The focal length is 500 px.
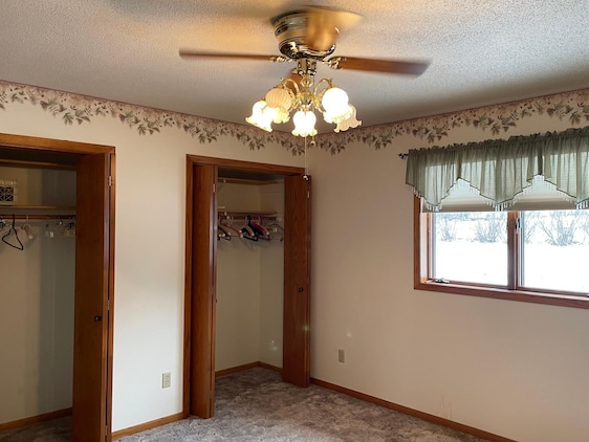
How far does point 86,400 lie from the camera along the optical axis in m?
3.43

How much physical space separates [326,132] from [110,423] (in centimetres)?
293

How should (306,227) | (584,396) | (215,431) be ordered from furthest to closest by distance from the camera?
(306,227) → (215,431) → (584,396)

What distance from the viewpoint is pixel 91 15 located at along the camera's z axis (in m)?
2.02

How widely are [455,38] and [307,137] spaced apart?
2568mm

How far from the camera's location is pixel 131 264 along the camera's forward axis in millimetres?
3614

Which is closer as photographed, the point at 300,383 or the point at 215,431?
the point at 215,431

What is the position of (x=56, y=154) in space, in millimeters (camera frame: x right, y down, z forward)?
(-1735, -485, 3643)

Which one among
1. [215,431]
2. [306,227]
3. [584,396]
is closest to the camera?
[584,396]

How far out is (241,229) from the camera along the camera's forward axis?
513 cm

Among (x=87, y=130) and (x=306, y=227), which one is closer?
(x=87, y=130)

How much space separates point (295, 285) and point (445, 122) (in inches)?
79.5

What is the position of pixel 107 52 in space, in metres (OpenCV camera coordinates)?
(-0.93, -0.83, 2.48)

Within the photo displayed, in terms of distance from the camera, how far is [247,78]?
9.43 ft

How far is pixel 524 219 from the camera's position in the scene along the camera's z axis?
135 inches

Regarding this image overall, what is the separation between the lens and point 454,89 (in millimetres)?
3100

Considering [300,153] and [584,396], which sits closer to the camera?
[584,396]

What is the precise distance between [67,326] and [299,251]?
2.07 metres

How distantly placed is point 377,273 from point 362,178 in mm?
837

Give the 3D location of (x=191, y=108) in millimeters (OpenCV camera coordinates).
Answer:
(-767, -838, 3710)

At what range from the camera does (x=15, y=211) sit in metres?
3.75

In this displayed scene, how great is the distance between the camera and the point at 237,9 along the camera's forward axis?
6.40 feet

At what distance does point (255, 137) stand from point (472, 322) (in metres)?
2.33
